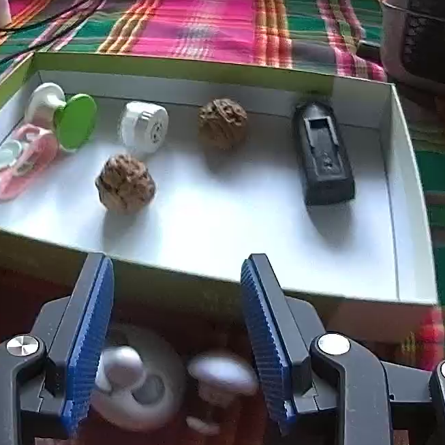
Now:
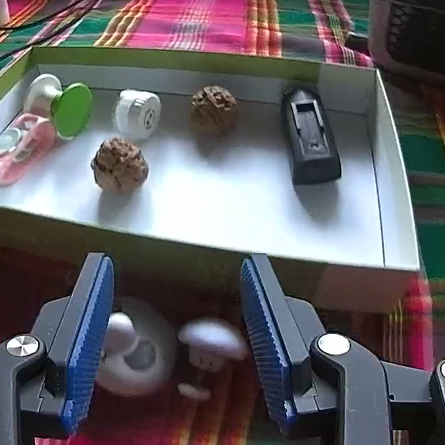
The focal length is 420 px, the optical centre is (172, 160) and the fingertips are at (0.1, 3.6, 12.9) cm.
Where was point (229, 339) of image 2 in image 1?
[239, 374]
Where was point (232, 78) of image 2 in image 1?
[242, 89]
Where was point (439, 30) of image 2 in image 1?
out of view
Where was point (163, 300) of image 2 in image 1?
[169, 327]
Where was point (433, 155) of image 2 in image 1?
out of view
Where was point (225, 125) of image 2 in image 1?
[235, 139]
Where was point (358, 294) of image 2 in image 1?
[372, 326]
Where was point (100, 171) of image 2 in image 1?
[105, 190]
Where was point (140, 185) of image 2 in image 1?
[146, 204]
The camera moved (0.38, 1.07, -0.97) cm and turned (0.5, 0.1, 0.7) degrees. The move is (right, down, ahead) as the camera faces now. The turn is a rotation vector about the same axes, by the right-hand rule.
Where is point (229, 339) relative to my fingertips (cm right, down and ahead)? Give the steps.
Match in image 1: (239, 374)
Lens distortion: too large to triangulate
Estimated depth: about 13.7 cm
Right of the camera: about 2.0 cm
Down from the camera: about 6.3 cm
Offset = (right, down, depth) - fingertips = (2.0, 6.3, 13.7) - (0.1, 3.6, 12.9) = (1.9, 2.7, 0.8) cm
Would the fingertips close on that exact spot? no
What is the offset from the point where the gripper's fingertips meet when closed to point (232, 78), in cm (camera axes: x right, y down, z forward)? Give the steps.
Match in image 1: (242, 89)
Lens distortion: small
Without the rotation = (242, 89) rotated by (-0.5, -0.1, -0.7) degrees = (240, 92)
Parallax in y = 92 - 78 = 14 px
Pixels from centre = 92 - 160 = -68 px
Depth = (focal length * move down - pixels from centre * move ahead) / parallax = (420 * 1.07 - (-68) * (-0.97)) / 14 = (449.4 - 65.96) / 14 = 383.44 / 14 = 27.4 cm
Right of the camera: about 4.0 cm
Down from the camera: about -5.5 cm
Offset = (right, down, depth) - fingertips = (4.0, -5.5, 27.4) - (0.1, 3.6, 12.9) = (3.9, -9.1, 14.5) cm
Would the fingertips close on that exact spot? no
